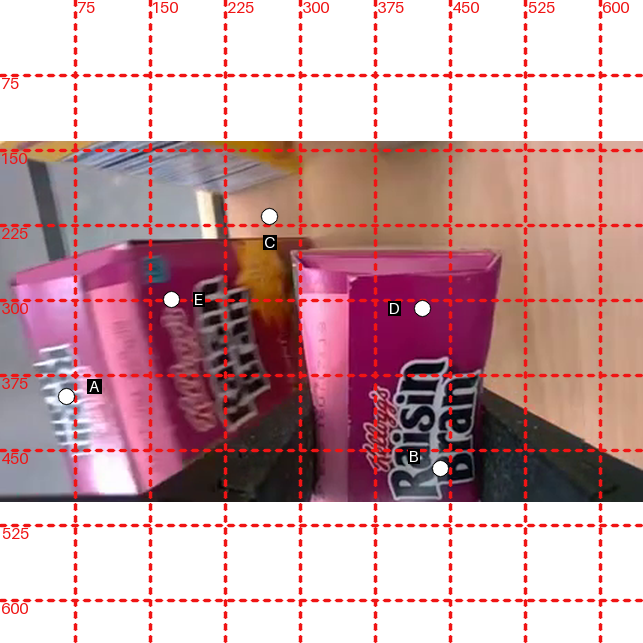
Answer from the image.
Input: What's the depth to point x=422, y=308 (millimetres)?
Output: 83
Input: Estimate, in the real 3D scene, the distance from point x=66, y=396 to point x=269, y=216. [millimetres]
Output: 134
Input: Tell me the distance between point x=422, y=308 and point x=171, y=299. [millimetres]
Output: 72
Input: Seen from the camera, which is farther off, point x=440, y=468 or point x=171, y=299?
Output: point x=171, y=299
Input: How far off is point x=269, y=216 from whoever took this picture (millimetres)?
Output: 227
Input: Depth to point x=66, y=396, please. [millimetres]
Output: 122
